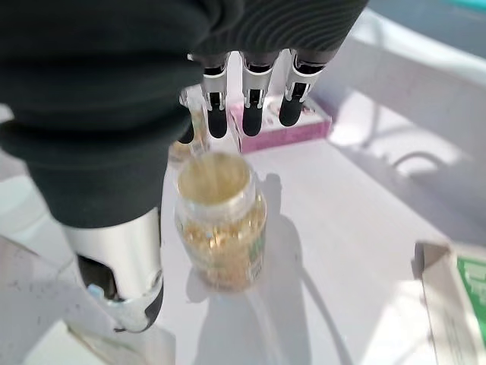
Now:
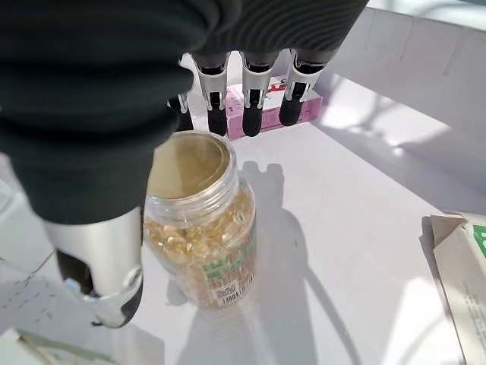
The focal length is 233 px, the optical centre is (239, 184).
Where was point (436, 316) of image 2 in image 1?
[419, 337]
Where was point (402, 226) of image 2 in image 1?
[395, 249]
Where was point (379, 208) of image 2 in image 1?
[376, 230]
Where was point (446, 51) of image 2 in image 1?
[451, 88]
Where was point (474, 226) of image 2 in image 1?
[459, 257]
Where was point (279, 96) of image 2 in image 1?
hidden
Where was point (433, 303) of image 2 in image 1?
[416, 323]
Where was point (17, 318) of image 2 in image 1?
[49, 307]
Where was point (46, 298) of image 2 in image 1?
[75, 291]
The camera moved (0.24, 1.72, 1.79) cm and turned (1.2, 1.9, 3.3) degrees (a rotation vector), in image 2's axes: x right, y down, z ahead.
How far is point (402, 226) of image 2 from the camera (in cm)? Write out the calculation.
In image 1: (395, 249)
Lens distortion: small
Without the rotation = (395, 249) rotated by (-1.2, -1.9, -3.3) degrees = (388, 244)
Shift in y = 244 − 226 = 18 px
Pixels from centre = 244 − 184 = 60 px
Depth = (focal length × move down − pixels from centre × move ahead) ÷ shift = (233 × 1.72 − 60 × 1.79) ÷ 18 = (400.76 − 107.4) ÷ 18 = 293.36 ÷ 18 = 16.3 cm
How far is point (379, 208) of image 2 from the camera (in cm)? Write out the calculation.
In image 1: (376, 230)
Lens distortion: small
Without the rotation = (376, 230) rotated by (-1.2, -1.9, -3.3) degrees = (369, 227)
Shift in y = 227 − 208 = 19 px
Pixels from centre = 227 − 184 = 43 px
Depth = (focal length × move down − pixels from centre × move ahead) ÷ shift = (233 × 1.72 − 43 × 1.79) ÷ 19 = (400.76 − 76.97) ÷ 19 = 323.79 ÷ 19 = 17.0 cm
